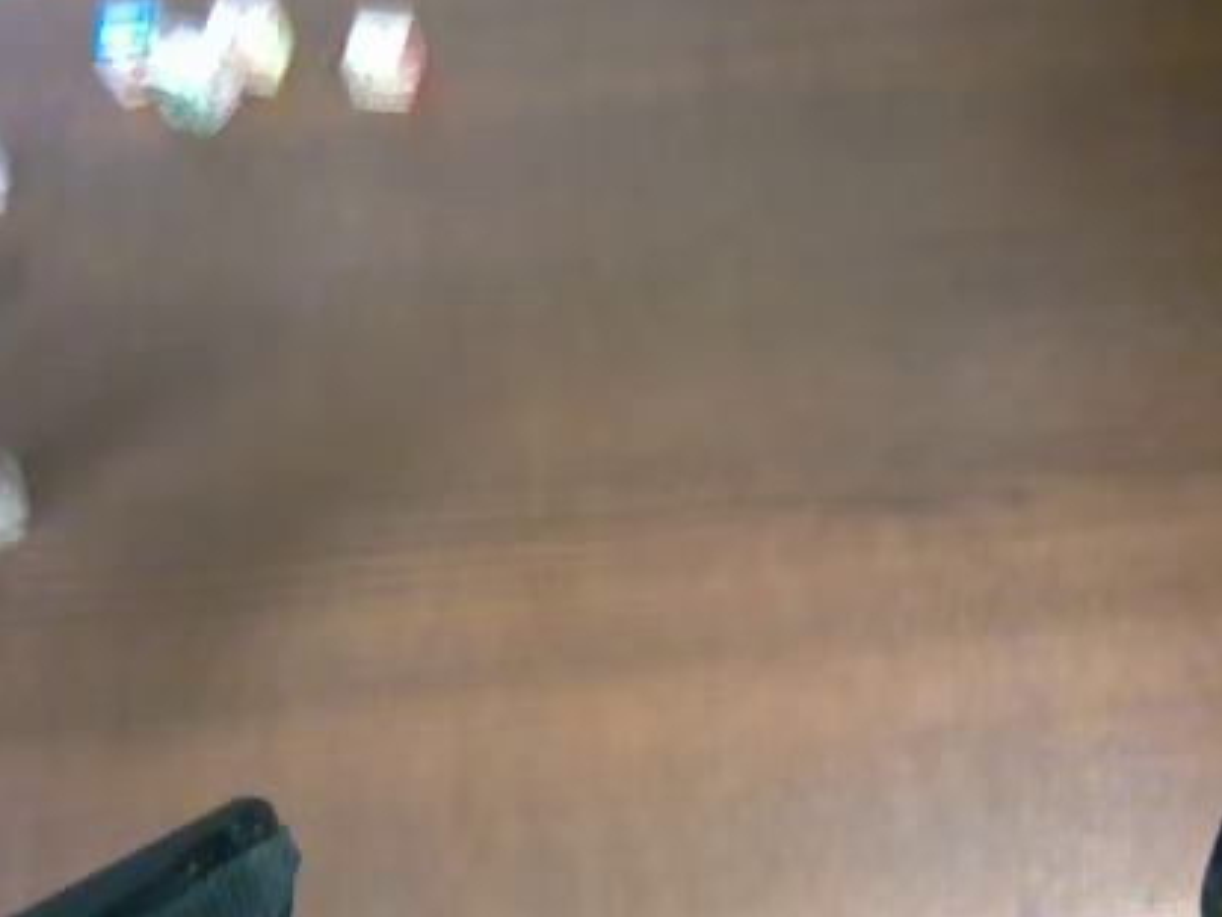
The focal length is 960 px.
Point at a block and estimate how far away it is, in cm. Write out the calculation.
Position in the image: (386, 36)
Edge pixels: (344, 59), (424, 59)
Span in the image = 424 − 344 = 80 px
Real span ≈ 4.2 cm
Depth = focal length × real span ÷ span in the image = 960 × 4.2 ÷ 80 = 50.4 cm
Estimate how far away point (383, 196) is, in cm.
51.8
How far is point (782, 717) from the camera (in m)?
0.41
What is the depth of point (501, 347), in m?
0.48
